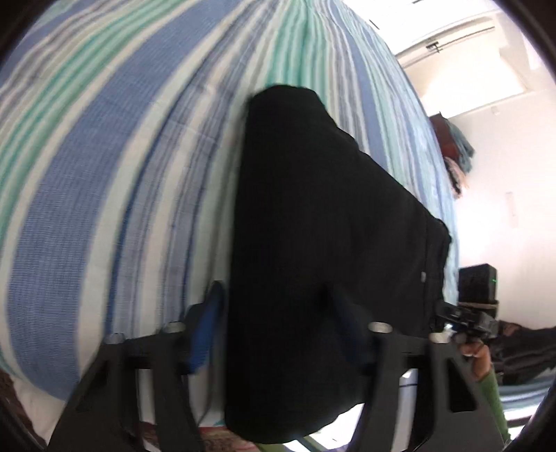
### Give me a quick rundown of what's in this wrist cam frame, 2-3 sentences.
A piece of black clothing, likely shorts or pants, is laid out on a striped cloth in blue, green, white and tan. Blurry dark gripper fingers show along the bottom edge. At the right there's another dark gripper-like device near the garment's edge, with a pale floor and some clutter behind it.

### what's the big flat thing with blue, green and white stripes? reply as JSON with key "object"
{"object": "striped bedspread or sheet"}

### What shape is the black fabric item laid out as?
It's roughly a four-sided shape with uneven, slightly rounded edges.

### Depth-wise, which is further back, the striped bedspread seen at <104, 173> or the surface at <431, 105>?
surface at <431, 105>

